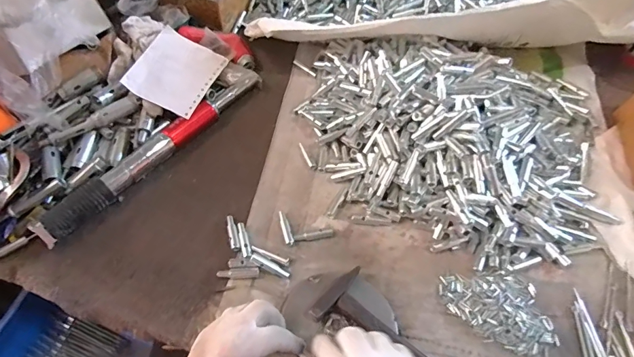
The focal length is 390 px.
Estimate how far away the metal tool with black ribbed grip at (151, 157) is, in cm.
57.6
